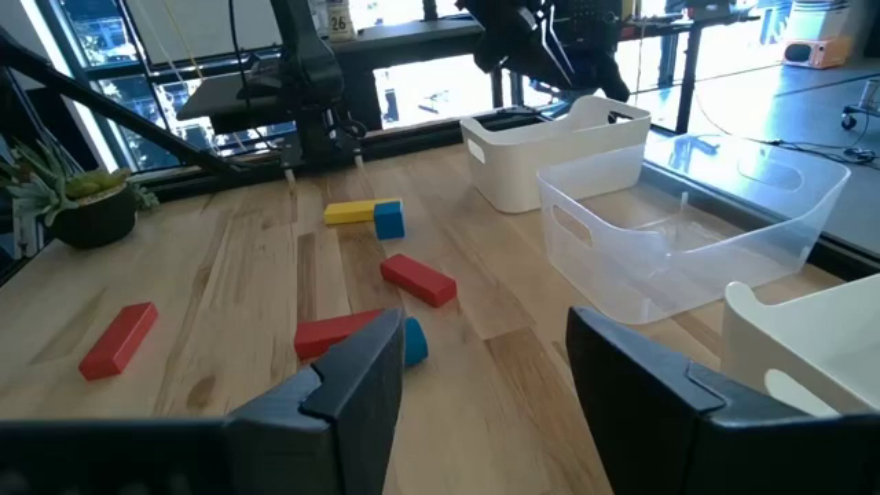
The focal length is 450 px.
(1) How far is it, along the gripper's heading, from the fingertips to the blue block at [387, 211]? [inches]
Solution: The blue block at [387, 211]: 14.2 in.
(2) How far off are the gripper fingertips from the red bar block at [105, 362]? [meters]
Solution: Close to 0.353 m.
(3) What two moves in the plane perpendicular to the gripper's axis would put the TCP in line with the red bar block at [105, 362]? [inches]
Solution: Shift 10.5 in to the left and 5.5 in down.
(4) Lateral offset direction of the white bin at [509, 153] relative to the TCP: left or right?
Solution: Easy: right.
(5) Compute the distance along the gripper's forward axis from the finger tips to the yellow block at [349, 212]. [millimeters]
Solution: The yellow block at [349, 212]: 402 mm.
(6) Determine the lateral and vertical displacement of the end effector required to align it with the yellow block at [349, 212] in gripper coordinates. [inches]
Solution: To center the yellow block at [349, 212] on the tool axis, the gripper moves 4.8 in to the left and 3.4 in down.
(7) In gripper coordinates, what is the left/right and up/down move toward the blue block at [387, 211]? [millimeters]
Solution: The alignment correction needed for the blue block at [387, 211] in the end effector's frame is 74 mm to the left and 73 mm down.
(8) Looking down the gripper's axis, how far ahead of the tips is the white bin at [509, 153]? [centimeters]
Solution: Roughly 36.6 cm.
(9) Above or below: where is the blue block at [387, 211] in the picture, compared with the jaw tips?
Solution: The blue block at [387, 211] appears above the jaw tips in the picture.
